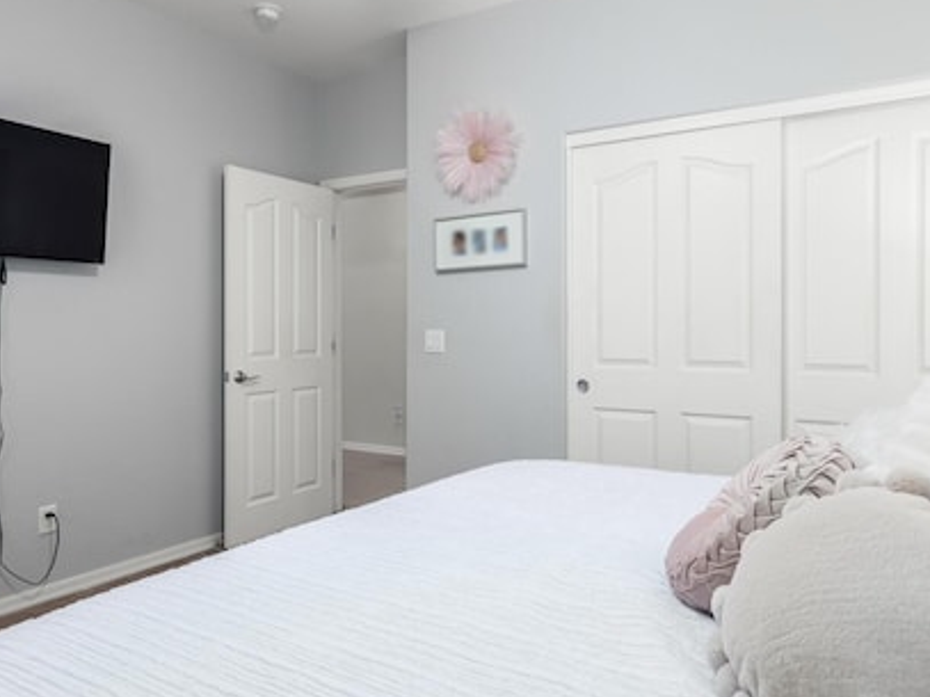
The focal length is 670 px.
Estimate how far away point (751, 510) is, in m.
0.976
